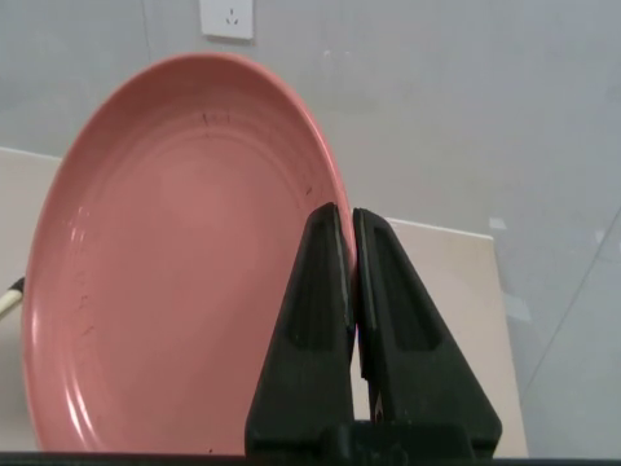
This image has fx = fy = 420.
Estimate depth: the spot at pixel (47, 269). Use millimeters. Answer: Approximately 214 mm.
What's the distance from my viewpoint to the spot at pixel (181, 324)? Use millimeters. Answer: Somewhere near 185 mm.
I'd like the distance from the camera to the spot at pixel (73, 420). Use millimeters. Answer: Somewhere near 190 mm.
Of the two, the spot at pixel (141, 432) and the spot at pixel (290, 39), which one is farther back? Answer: The spot at pixel (290, 39) is deeper.
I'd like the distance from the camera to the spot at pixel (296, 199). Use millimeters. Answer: 155 mm or so.
